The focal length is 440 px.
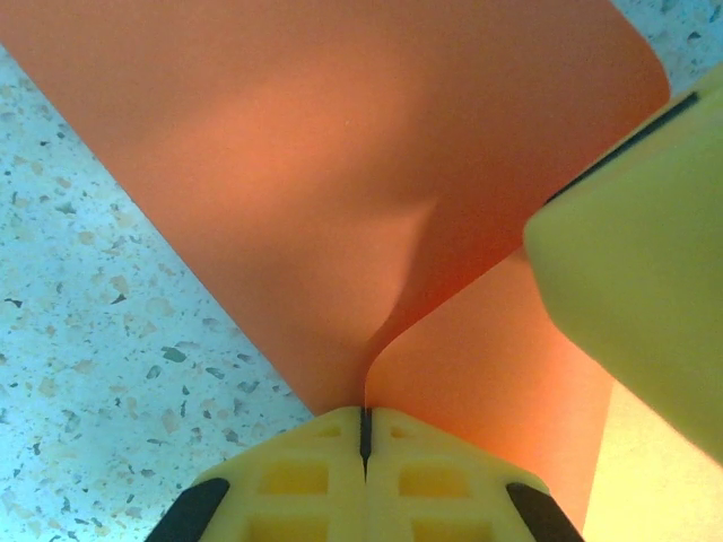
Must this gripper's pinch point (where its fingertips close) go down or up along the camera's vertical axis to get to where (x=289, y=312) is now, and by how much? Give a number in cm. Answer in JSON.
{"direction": "up", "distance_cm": 2.6}

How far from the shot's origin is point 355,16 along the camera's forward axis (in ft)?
0.28

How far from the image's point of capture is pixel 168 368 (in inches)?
3.66

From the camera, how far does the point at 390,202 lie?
0.291 ft

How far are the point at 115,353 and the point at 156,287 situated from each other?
1.7 centimetres

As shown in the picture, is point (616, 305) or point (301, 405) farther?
point (301, 405)

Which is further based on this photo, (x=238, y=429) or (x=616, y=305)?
(x=238, y=429)

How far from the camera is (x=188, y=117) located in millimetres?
86

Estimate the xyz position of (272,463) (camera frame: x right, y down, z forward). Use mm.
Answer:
(-14, 30, 69)

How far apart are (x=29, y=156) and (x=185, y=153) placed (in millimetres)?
31

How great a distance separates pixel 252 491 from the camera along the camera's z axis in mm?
61

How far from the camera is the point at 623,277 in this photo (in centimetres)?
3.9

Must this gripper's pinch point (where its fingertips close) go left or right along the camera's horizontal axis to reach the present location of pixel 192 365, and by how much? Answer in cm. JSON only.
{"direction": "left", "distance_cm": 3.7}

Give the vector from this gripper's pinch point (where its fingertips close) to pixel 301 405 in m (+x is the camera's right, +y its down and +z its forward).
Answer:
(-0.014, -0.005, 0.002)

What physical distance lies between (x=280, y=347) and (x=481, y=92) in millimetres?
66

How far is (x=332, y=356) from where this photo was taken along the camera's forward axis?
93 millimetres

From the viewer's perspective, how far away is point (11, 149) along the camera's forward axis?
3.41 inches

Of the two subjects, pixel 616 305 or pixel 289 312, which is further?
pixel 289 312

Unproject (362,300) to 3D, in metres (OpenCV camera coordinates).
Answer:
(0.000, 0.006, 0.091)

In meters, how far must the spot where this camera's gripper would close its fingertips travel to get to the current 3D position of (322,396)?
0.01

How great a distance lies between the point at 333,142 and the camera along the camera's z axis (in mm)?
87

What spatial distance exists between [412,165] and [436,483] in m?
0.06

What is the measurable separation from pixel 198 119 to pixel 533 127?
66mm

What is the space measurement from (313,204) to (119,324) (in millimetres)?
48

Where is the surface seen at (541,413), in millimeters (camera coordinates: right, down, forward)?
(39, 31, 94)
